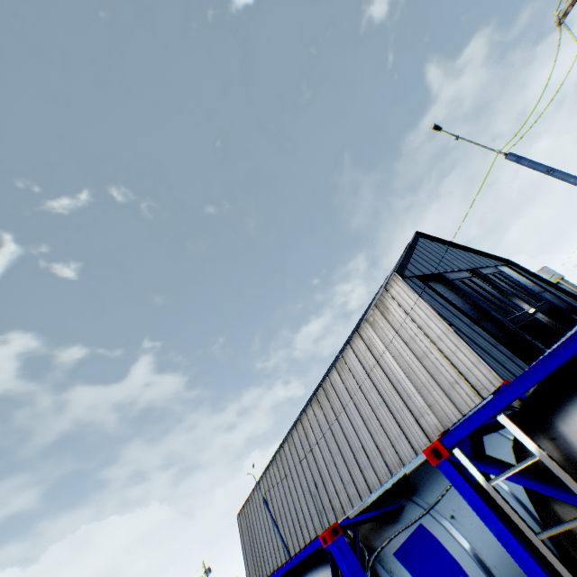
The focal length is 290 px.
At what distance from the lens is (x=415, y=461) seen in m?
5.10

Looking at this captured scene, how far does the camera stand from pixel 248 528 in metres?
41.0

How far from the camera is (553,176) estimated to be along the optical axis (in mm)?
8852

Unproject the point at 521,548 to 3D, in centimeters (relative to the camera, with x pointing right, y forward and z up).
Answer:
(163, 202, -182)

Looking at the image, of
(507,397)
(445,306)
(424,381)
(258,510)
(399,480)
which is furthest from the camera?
(258,510)

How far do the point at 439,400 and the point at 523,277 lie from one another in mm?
23137

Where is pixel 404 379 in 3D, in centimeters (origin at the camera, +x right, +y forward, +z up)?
(740, 1844, -579)

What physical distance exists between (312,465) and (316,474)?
908mm

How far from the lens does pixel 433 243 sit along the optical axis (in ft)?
96.6

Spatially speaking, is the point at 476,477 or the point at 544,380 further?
the point at 476,477

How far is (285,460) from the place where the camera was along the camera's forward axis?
3219 centimetres

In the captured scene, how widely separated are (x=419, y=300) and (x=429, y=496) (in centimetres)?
1435

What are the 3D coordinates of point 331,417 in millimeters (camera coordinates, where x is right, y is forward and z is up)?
(3720, 25062, -11239)

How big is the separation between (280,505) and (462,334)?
95.9 ft

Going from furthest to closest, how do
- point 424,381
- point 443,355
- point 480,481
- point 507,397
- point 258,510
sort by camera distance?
point 258,510
point 424,381
point 443,355
point 480,481
point 507,397

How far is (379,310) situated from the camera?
2069 centimetres

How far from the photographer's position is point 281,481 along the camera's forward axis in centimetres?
3253

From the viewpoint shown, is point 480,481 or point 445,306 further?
point 445,306

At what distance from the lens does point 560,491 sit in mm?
1850

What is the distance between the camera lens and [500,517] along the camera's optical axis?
7.01ft

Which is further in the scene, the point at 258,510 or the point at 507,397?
the point at 258,510

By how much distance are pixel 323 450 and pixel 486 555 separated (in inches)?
953

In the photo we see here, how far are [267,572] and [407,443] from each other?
1240 inches
